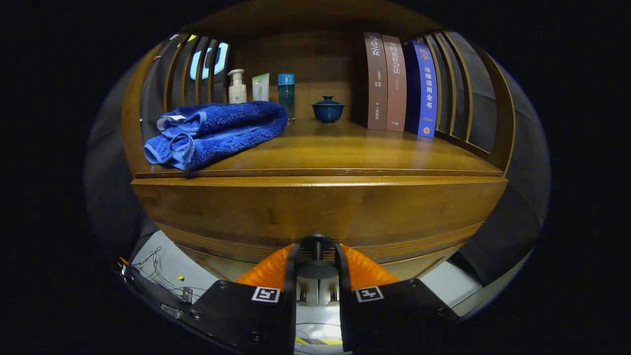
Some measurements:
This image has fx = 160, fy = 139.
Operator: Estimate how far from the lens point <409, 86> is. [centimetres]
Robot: 22.8 cm
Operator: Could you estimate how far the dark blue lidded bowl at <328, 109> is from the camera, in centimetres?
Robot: 28.6 cm
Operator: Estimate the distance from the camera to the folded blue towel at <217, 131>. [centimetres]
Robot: 13.5 cm
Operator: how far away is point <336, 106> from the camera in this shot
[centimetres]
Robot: 28.2 cm
